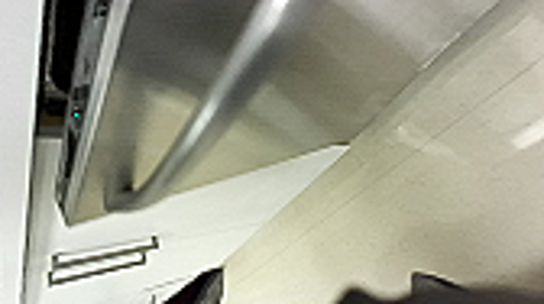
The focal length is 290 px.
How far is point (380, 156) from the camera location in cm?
90.5

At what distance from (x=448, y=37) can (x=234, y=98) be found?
0.56 m

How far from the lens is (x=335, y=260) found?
1029 mm

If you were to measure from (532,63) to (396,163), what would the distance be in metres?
0.38

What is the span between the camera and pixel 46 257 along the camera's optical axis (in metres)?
0.70

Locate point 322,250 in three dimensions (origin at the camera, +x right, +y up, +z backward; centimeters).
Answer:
(18.6, -36.3, -107.3)

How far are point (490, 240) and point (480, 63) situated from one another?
1.405 feet

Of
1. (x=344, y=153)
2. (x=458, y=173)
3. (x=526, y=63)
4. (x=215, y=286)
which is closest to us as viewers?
(x=215, y=286)

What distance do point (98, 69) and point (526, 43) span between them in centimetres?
82.2

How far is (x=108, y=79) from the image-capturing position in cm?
25.8

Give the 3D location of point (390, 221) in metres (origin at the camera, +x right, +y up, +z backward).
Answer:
(0.357, -0.210, -0.879)

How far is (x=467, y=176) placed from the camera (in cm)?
73.4

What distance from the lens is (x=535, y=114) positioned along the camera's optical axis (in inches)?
25.15

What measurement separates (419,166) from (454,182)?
0.10 m

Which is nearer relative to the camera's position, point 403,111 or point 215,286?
point 215,286

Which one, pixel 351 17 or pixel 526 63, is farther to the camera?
pixel 526 63

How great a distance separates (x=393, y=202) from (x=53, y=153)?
2.725 ft

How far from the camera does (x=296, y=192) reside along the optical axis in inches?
41.27

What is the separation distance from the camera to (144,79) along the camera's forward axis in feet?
0.89

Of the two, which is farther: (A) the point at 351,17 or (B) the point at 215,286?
(A) the point at 351,17

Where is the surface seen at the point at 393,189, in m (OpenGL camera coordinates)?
(0.364, -0.112, -0.873)

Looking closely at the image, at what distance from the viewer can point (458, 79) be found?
73.7 cm

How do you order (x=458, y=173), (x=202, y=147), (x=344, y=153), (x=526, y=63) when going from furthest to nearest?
(x=344, y=153), (x=458, y=173), (x=526, y=63), (x=202, y=147)
